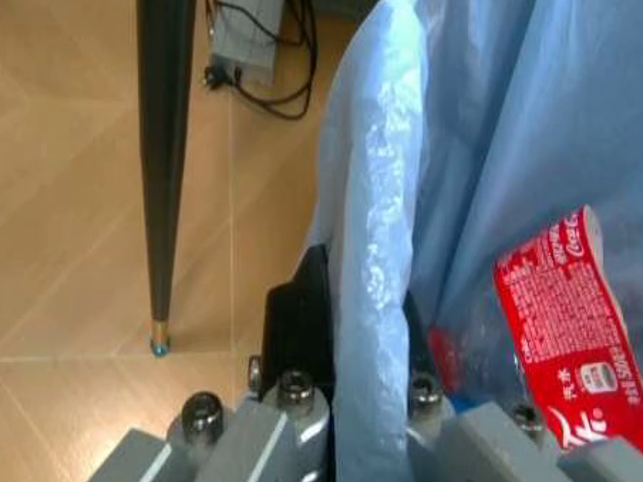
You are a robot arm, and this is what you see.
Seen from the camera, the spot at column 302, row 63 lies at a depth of 1045 millimetres.
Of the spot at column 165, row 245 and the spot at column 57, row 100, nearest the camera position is the spot at column 165, row 245.
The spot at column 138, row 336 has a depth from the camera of 765 millimetres.
